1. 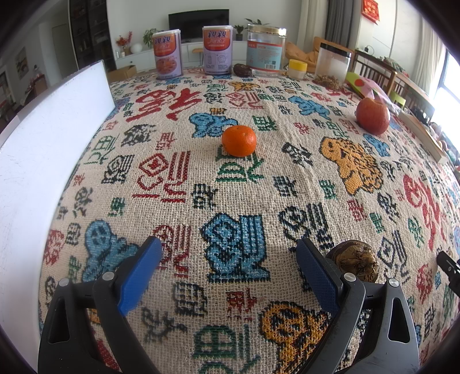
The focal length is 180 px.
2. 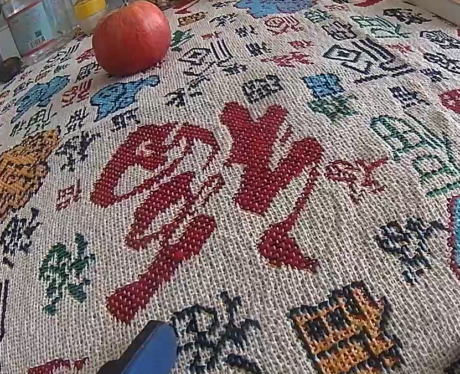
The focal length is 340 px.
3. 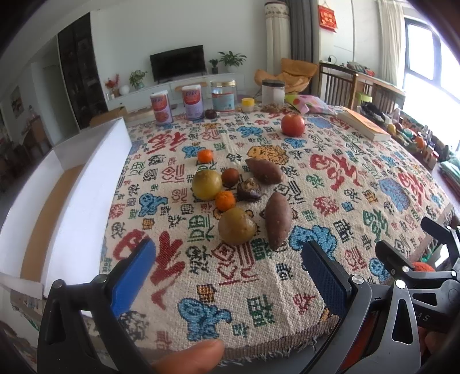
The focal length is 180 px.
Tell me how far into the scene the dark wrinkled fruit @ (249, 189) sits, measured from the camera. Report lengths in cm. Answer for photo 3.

Around 27.7 cm.

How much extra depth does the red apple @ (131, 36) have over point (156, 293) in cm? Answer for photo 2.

Around 11.6 cm.

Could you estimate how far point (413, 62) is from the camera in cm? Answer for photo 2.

Around 20.8 cm.

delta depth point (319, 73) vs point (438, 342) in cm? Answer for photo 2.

Around 12.2 cm.

